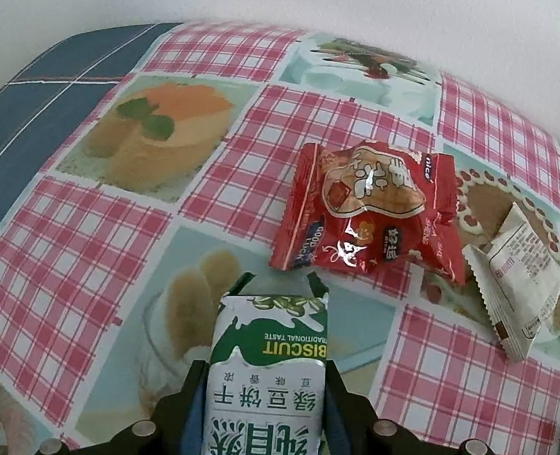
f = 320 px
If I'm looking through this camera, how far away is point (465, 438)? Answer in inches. Point (465, 438) lies at roughly 4.0 in from the camera.
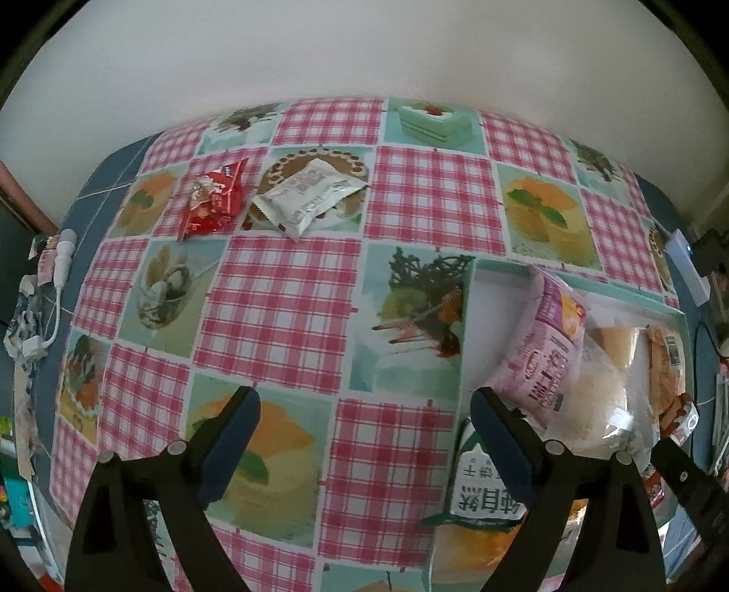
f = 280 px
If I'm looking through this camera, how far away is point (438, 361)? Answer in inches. Point (438, 361) lies at roughly 7.3 in from the camera.
